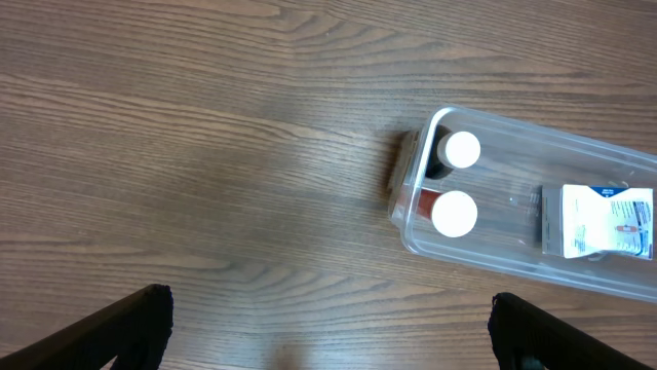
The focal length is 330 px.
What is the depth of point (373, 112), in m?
0.376
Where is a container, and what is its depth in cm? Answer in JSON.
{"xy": [535, 157], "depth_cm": 39.8}
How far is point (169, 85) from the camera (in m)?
0.353
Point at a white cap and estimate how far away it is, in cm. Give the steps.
Position in the image: (455, 207)
Opposite edges: (431, 214), (476, 214)
Size in pixels = 476 - 431 = 45 px
True size ≈ 3.4 cm
Depth = focal length * true size / size in pixels = 330 * 3.4 / 45 = 24.9 cm
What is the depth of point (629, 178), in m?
0.409
